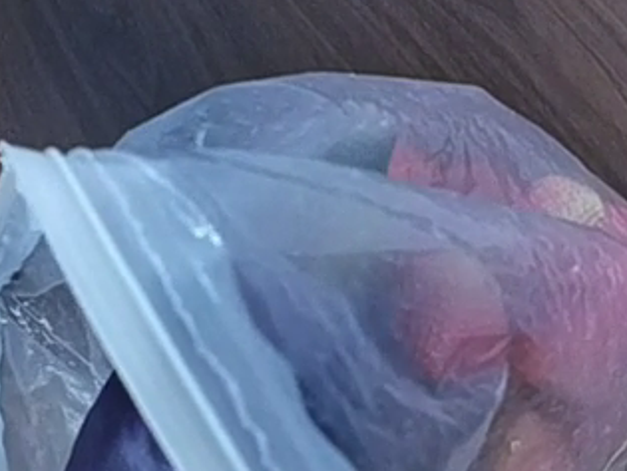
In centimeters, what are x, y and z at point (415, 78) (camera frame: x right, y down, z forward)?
(5.2, -8.2, 34.4)

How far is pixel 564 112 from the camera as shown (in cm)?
31.7

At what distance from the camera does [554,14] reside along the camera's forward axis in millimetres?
342

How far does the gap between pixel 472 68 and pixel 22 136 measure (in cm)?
27.1

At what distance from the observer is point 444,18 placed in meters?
0.356

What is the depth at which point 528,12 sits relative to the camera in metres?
0.346

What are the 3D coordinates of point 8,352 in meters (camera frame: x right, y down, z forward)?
(-0.080, 0.029, 0.163)

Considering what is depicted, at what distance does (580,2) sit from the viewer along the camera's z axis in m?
0.342

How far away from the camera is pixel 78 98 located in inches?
15.61

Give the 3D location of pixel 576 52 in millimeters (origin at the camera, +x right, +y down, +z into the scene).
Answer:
(136, -99, 330)

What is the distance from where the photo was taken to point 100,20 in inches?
16.59

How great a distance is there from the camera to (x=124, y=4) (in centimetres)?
42.2

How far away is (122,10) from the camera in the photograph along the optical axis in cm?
42.0
